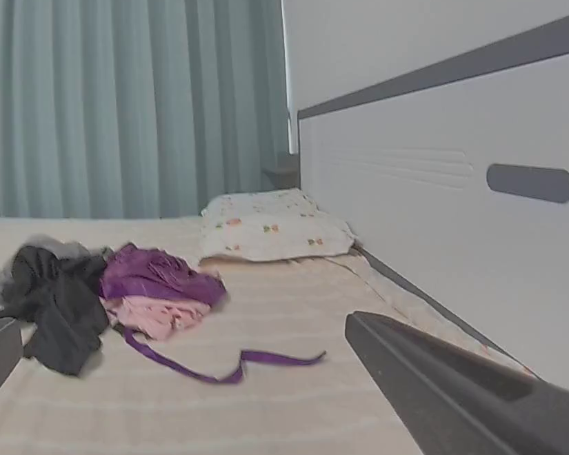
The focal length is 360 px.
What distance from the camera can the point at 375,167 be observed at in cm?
90.8

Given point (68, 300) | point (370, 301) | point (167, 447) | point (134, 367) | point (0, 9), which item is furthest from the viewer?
point (0, 9)

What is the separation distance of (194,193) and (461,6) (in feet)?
5.140

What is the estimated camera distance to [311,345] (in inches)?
24.03

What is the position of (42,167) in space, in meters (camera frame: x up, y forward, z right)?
(0.289, 1.637, -1.315)

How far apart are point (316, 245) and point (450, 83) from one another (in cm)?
55.6

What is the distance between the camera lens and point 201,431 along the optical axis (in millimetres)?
407

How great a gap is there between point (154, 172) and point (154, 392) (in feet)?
4.926

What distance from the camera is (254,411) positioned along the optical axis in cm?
45.1

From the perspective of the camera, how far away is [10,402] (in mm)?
375

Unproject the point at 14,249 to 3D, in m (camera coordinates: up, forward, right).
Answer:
(-0.114, 0.951, -0.857)

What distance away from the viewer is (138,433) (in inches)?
15.27

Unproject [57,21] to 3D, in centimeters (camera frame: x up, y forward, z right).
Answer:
(111.1, 145.8, -120.7)

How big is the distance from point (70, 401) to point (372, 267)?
72.6cm

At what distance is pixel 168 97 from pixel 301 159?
2.572ft

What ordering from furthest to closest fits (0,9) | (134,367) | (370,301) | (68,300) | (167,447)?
(0,9) → (370,301) → (68,300) → (134,367) → (167,447)

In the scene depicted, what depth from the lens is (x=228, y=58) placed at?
1.736m

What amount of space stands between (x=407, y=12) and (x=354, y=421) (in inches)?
28.42

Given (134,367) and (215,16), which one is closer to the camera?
(134,367)

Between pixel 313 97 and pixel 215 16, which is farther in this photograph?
pixel 215 16

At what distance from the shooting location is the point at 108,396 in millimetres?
440

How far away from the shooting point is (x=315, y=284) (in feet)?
2.831

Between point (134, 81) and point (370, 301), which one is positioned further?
point (134, 81)
